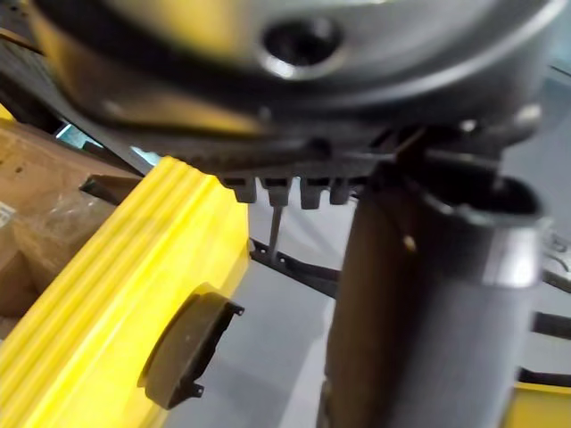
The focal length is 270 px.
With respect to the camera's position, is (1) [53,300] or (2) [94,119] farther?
(1) [53,300]

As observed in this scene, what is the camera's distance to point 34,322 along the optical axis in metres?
0.156

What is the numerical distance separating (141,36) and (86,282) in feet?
0.591

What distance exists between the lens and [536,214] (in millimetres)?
51

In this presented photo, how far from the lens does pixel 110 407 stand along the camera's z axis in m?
0.245

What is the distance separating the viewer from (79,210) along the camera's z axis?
34.3 cm

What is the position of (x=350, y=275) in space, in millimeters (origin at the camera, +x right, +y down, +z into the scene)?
(14, 11, 69)

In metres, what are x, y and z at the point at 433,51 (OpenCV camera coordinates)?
(0.022, -0.029, 0.042)

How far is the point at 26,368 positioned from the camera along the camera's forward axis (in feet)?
0.485

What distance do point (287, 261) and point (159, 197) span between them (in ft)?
1.633

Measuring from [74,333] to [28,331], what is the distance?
0.082 ft

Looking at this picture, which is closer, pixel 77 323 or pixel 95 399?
pixel 77 323

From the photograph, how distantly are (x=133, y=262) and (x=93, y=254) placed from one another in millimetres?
24

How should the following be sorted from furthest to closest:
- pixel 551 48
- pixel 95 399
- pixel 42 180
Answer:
pixel 42 180
pixel 95 399
pixel 551 48

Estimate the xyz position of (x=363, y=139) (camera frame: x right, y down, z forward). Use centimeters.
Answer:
(1.3, -1.9, 5.3)

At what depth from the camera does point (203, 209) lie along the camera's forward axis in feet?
0.812

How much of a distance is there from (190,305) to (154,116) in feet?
1.006

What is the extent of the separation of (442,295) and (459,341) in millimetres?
10

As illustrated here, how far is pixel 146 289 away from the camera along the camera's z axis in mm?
211

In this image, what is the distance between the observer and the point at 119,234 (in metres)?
0.183

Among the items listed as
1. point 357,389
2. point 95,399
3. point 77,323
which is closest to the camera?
point 357,389

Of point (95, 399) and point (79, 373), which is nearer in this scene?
point (79, 373)

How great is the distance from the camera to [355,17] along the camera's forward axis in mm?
40
